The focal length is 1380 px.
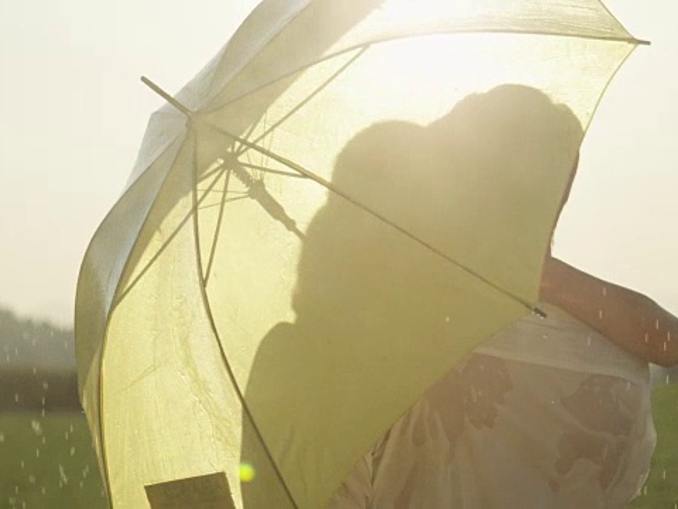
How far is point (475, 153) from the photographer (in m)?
3.38

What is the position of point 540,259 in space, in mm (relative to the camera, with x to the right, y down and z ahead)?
(470, 12, 3229)

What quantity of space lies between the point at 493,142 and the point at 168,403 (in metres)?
1.05

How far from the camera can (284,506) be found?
3.20 m

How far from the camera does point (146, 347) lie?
11.6ft

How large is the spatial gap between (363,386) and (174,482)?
57 cm

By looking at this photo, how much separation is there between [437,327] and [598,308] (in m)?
0.56

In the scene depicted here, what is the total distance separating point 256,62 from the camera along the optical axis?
3.27 metres

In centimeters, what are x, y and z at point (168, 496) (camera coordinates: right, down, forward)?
(-43, 61, 345)

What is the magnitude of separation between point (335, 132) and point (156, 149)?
1.55 ft

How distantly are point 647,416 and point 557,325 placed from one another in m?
0.39

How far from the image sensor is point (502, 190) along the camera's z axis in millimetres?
3297

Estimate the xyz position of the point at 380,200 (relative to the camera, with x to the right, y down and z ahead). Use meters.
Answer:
(0.10, -0.14, 3.43)

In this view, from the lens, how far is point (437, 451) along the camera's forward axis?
11.8 ft

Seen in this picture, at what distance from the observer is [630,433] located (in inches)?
147

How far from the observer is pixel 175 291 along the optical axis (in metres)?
3.48

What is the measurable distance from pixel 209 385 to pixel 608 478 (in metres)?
1.14

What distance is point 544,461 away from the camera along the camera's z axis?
364cm
